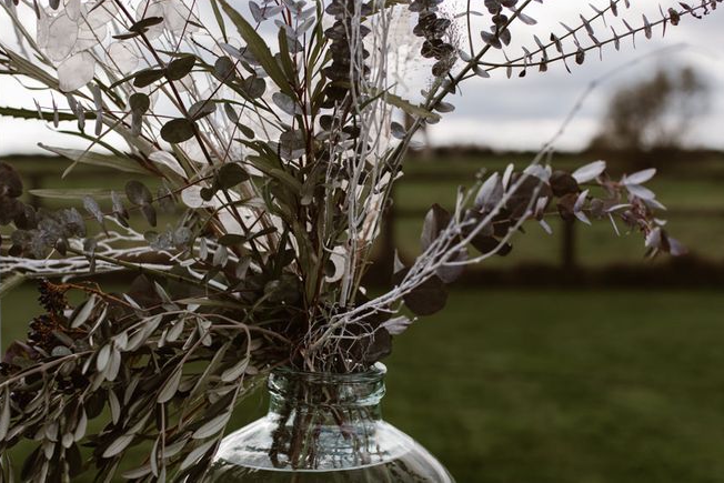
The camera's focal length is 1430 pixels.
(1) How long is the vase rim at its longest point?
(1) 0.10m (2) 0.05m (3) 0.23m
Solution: (1)
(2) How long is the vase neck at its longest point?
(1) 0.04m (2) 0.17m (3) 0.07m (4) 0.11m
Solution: (4)
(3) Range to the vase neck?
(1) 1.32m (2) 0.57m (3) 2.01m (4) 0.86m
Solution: (1)
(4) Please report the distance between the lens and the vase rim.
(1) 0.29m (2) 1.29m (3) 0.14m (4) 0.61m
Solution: (2)
